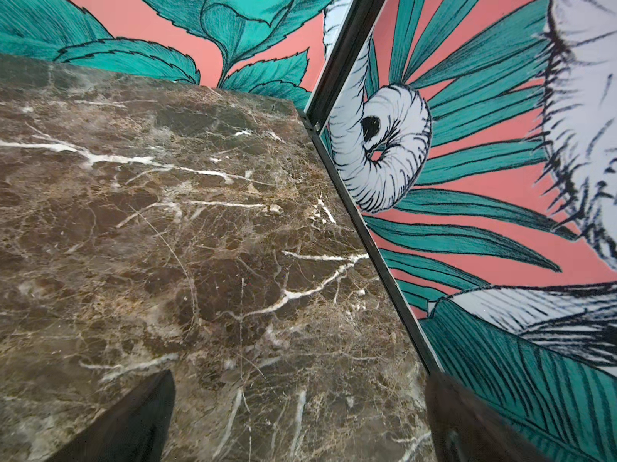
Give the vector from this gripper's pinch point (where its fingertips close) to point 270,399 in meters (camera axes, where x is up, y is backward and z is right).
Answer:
(-0.073, -0.110, -0.026)

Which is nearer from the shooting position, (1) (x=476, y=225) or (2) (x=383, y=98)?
(1) (x=476, y=225)

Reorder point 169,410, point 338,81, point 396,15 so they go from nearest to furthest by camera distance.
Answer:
point 169,410 → point 396,15 → point 338,81

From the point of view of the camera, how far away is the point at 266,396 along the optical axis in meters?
0.20

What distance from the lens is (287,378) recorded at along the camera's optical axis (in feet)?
0.71

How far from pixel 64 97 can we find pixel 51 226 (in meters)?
0.16

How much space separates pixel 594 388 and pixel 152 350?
1.190 feet

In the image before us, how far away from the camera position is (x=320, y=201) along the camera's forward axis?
0.35m

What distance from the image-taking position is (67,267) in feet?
0.64

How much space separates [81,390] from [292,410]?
5.79 inches

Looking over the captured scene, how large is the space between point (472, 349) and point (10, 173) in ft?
1.61

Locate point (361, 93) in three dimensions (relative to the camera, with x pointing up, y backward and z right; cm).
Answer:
(20.7, -42.9, 8.4)

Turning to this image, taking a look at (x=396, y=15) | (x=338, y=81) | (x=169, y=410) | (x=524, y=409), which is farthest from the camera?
(x=338, y=81)

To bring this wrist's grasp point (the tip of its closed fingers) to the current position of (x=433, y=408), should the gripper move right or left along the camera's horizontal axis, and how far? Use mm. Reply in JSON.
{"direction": "right", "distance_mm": 47}

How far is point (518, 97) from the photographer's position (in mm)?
257

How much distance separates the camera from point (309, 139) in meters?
0.42

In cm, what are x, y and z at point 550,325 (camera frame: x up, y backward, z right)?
(-8.2, -24.8, 22.3)

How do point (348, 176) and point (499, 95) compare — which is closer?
point (499, 95)

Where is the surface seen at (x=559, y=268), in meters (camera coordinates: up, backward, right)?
(-0.031, -0.239, 0.222)

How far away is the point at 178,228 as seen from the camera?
0.25 meters

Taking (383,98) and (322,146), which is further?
(322,146)

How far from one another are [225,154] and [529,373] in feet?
1.31

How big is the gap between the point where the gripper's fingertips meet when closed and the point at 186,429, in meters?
0.14

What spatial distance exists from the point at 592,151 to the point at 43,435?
427mm

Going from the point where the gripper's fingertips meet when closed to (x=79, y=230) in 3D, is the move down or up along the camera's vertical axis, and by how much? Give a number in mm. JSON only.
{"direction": "up", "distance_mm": 54}

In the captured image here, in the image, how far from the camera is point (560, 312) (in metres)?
0.24

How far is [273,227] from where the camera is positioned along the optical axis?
296 mm
